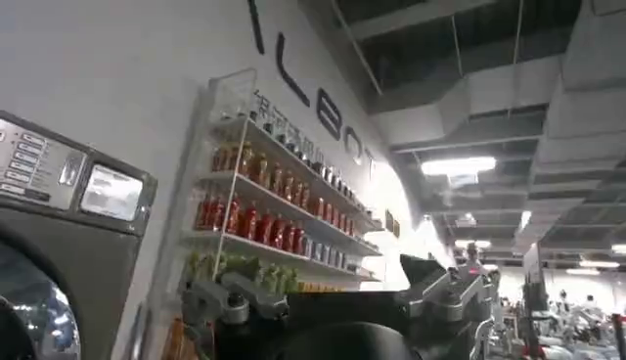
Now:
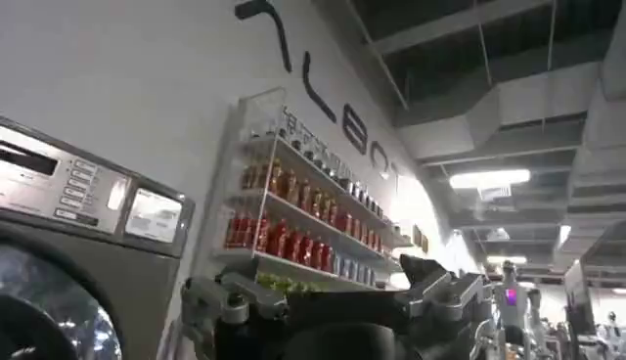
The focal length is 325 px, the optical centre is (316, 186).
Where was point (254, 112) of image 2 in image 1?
[225, 93]
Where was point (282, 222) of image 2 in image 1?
[252, 205]
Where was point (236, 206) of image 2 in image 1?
[206, 189]
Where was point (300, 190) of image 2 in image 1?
[272, 173]
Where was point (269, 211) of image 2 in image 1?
[239, 194]
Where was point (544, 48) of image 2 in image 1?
[511, 39]
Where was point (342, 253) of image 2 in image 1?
[314, 237]
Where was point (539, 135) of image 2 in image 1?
[505, 124]
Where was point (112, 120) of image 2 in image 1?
[71, 97]
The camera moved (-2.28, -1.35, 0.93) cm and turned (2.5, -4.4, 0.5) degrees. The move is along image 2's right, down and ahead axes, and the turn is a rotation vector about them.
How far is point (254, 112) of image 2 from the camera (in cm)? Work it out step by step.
Same point in image 1: (225, 93)
Lens distortion: small
Corrected for the turn = (225, 93) rotated by (-2.5, 4.4, -0.5) degrees = (252, 110)
Parallax in x = 252 - 254 = -2 px, too small to triangulate
Depth ≈ 205.6 cm
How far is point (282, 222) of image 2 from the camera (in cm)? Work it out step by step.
Same point in image 1: (252, 205)
Lens distortion: small
Corrected for the turn = (252, 205) rotated by (-2.5, 4.4, -0.5) degrees = (278, 219)
Parallax in x = 278 - 282 = -4 px, too small to triangulate
Depth ≈ 188.9 cm
